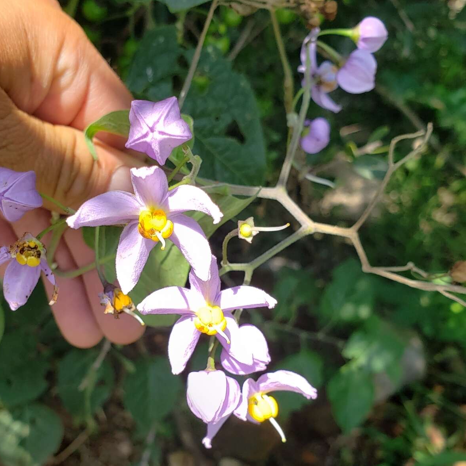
(1) The green stem at 280,49 and the flower cluster at 131,256: which is further from the camera?
Solution: The green stem.
(2) What's the extra depth of the surface at 418,378 beyond the surface at 51,143? A rough figure will do. Don't use digits.
Solution: Three hundred fourteen millimetres.
(3) Tell me how far into the scene the surface at 24,388 sits, measured from the camera. A rough figure will do. Don't use digits.
Solution: Four hundred sixty millimetres.
(4) how far away is the surface at 388,429 from the camera in this shot
A rough figure will do. Don't use digits.
Solution: Six hundred twenty-seven millimetres.
(5) Can you measure the flower cluster at 131,256 to the green stem at 280,49? A rough figure will do. Don't use digits.
Solution: One hundred forty-two millimetres.
(6) Find the distance between the surface at 388,429 and the surface at 51,143. A rough figure will do. Don't use digits.
Solution: Four hundred thirty-nine millimetres.
